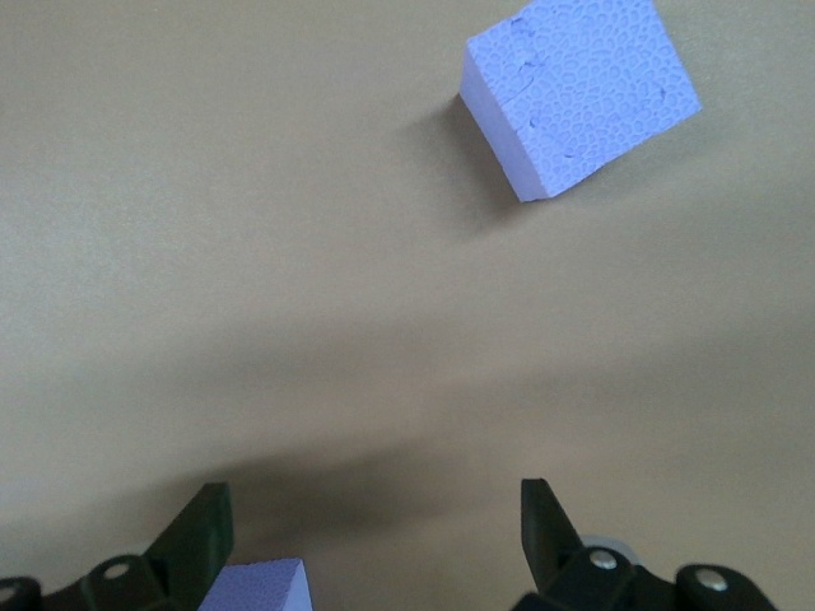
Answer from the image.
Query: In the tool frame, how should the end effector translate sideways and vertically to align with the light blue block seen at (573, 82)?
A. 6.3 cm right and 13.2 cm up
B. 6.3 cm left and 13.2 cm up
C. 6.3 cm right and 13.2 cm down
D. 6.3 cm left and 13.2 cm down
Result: A. 6.3 cm right and 13.2 cm up
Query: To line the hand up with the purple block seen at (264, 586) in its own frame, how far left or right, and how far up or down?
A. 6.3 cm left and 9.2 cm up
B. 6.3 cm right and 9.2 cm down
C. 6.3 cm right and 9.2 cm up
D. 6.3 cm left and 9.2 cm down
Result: D. 6.3 cm left and 9.2 cm down
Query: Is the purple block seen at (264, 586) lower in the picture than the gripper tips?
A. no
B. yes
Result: B. yes
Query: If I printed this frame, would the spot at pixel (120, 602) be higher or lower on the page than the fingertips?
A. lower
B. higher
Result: A. lower
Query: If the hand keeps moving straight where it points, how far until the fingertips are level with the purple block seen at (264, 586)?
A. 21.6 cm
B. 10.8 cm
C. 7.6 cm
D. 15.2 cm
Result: C. 7.6 cm
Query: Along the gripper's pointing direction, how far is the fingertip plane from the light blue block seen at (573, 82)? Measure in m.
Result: 0.009 m
